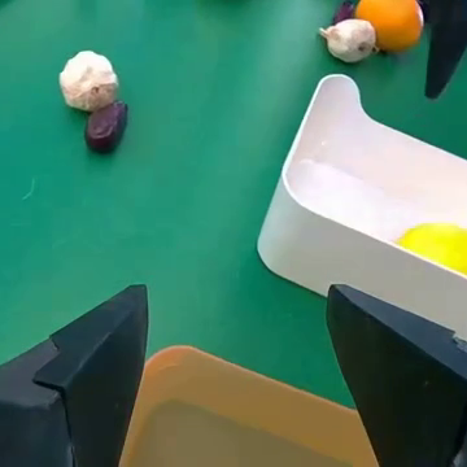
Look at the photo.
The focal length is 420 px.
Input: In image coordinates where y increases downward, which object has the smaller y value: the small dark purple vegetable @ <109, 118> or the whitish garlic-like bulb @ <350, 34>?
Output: the whitish garlic-like bulb
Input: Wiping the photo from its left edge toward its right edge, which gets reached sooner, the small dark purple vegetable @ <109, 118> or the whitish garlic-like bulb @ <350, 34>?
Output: the small dark purple vegetable
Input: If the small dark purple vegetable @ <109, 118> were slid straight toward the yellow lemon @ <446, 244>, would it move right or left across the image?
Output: right
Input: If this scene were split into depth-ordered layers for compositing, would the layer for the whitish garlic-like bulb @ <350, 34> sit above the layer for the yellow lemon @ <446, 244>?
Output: no
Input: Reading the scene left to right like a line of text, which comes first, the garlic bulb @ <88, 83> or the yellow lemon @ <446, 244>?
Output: the garlic bulb
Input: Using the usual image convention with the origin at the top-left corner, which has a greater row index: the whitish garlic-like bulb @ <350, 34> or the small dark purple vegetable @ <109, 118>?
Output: the small dark purple vegetable
